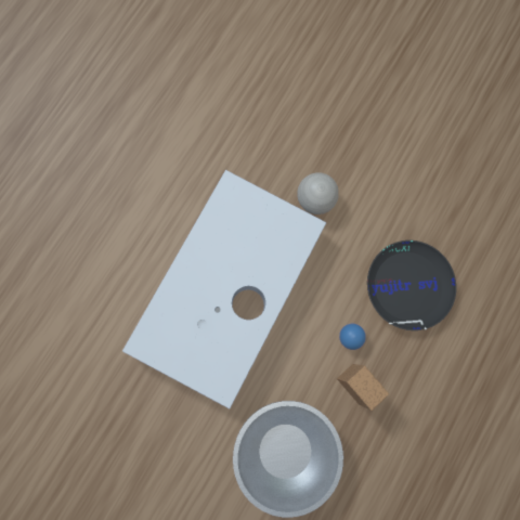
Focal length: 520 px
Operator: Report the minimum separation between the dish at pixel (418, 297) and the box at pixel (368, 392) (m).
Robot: 0.05 m
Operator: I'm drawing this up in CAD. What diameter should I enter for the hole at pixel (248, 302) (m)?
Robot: 0.03 m
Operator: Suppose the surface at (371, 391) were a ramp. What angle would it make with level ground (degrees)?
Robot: 0°
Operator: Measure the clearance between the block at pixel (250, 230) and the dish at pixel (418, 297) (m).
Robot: 0.06 m
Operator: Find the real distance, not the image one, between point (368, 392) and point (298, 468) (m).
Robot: 0.11 m
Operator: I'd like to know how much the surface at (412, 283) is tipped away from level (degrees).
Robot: 0°
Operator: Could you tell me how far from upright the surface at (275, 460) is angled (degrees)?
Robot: 90°
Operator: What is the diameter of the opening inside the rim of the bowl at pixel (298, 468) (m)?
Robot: 0.09 m
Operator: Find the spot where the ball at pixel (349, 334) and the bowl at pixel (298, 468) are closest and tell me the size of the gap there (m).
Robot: 0.07 m
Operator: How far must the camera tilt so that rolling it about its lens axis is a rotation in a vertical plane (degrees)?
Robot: 80°
